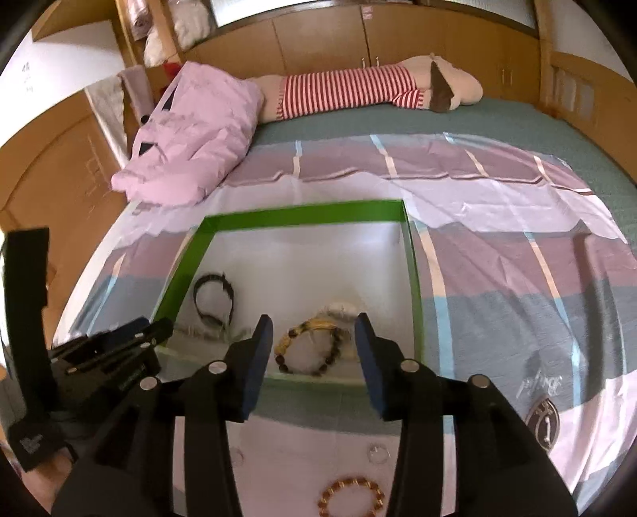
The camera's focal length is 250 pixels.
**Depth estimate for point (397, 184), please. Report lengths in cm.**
That's 40.2 cm.

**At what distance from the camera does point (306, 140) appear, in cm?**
Roughly 60.5 cm.

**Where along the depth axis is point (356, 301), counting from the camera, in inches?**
About 10.6 in from the camera.

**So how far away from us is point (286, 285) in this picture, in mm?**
304 mm, roughly.

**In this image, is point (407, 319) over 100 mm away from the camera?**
Yes

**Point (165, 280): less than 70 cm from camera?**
Yes

